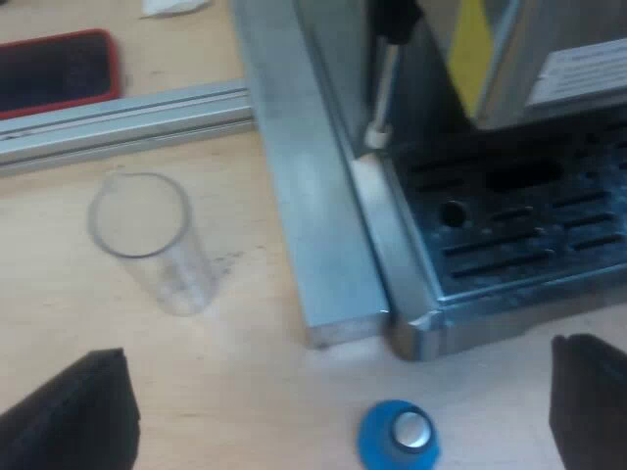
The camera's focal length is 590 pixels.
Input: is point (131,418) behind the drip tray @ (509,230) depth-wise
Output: Nope
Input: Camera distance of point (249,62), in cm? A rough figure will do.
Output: Approx. 44 cm
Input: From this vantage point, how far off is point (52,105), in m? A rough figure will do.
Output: Approx. 0.47 m
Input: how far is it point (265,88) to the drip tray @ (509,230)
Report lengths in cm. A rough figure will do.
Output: Approx. 20 cm
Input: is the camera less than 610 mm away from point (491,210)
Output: Yep
